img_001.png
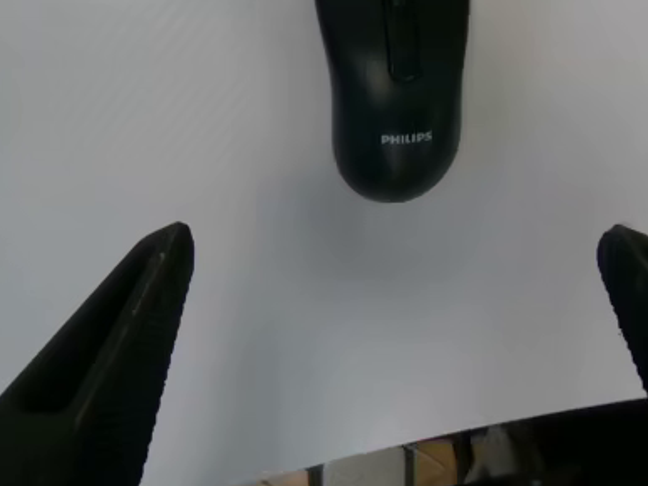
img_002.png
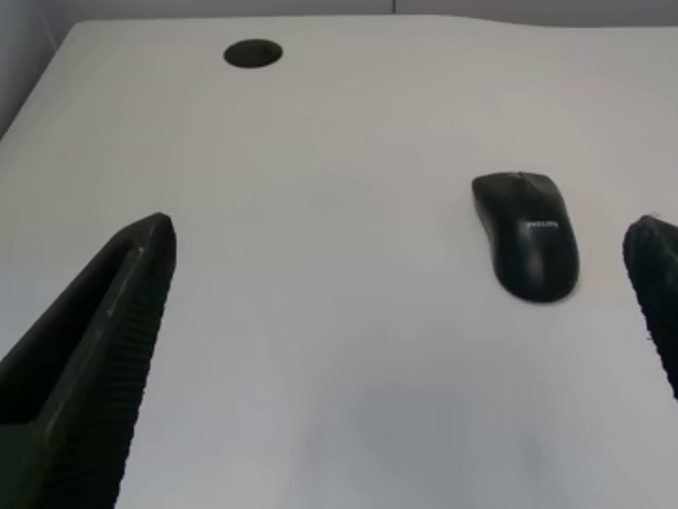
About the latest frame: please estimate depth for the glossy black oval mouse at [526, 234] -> About 37.9 cm
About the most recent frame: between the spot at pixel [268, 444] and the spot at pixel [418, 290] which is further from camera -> The spot at pixel [418, 290]
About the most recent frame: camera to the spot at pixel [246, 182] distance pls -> About 46.6 cm
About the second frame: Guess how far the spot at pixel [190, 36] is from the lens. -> About 63.8 cm
